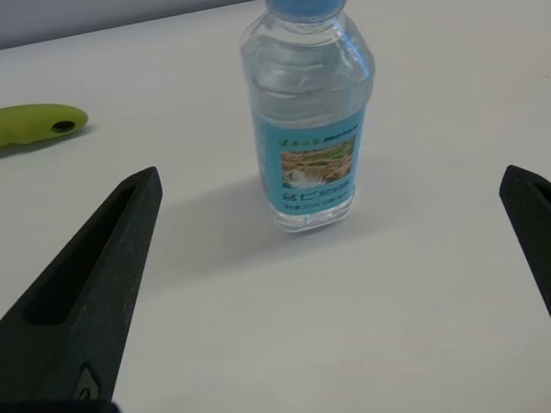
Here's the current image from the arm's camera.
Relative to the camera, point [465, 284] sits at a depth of 279 mm.
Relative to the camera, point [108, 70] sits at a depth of 401 mm.
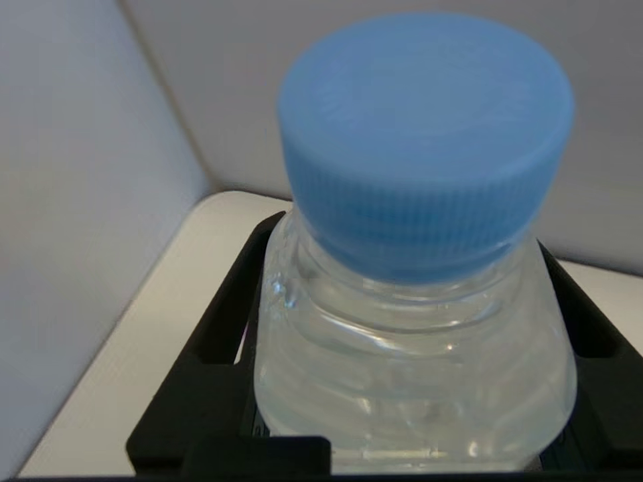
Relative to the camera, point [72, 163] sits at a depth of 228 mm.
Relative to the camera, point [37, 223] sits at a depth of 218 mm.
